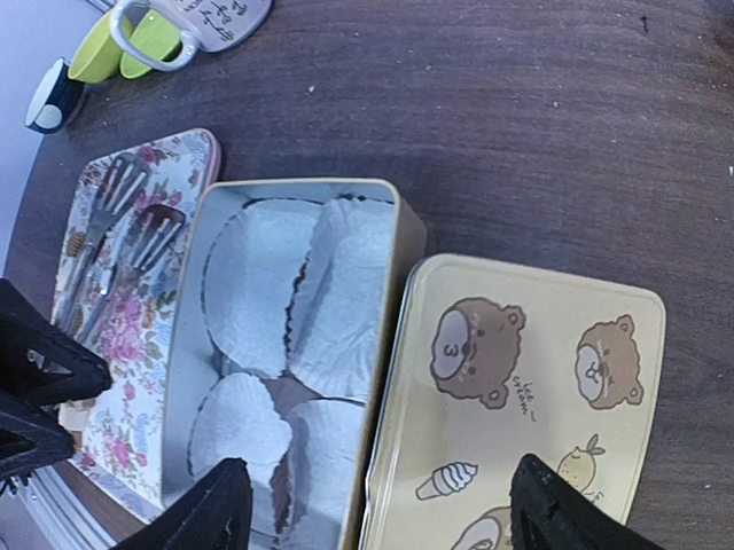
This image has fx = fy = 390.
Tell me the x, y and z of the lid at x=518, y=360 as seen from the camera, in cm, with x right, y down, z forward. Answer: (5.7, 3.4, 14.1)
